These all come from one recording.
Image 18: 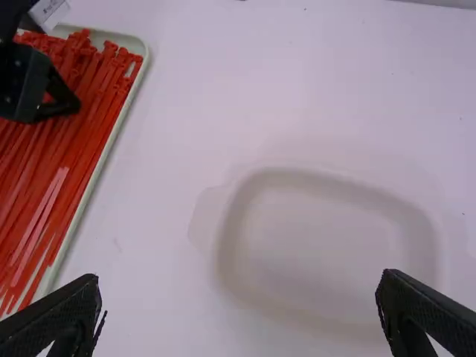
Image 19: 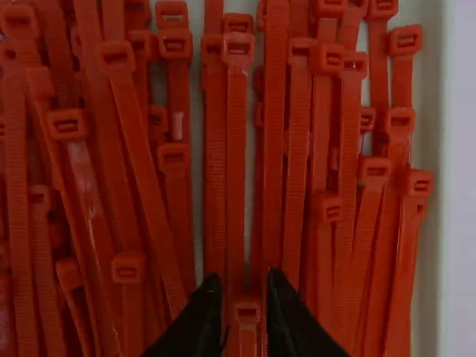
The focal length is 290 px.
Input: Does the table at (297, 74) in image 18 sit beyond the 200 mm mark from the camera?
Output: Yes.
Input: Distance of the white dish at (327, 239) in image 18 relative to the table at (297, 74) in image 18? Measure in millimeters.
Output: The 3D distance between the table at (297, 74) in image 18 and the white dish at (327, 239) in image 18 comes to 195 mm.
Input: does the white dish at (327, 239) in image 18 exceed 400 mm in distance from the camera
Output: No.
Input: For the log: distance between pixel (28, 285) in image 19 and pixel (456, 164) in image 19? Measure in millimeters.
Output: The direct distance between pixel (28, 285) in image 19 and pixel (456, 164) in image 19 works out to 150 mm.
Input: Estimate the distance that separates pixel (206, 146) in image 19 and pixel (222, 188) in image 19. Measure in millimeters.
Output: The direct distance between pixel (206, 146) in image 19 and pixel (222, 188) in image 19 works out to 14 mm.
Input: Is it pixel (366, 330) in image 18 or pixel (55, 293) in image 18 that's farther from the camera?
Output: Of the two, pixel (366, 330) in image 18 and pixel (55, 293) in image 18, the farther is pixel (366, 330) in image 18.
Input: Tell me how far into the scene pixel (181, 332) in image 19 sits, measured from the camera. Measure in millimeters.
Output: The range from the camera to pixel (181, 332) in image 19 is 65 mm.
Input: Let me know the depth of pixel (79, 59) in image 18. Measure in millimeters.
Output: The distance between the lens and pixel (79, 59) in image 18 is 370 mm.
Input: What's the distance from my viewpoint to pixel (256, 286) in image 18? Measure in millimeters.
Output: Seen from the camera, pixel (256, 286) in image 18 lies at a depth of 279 mm.
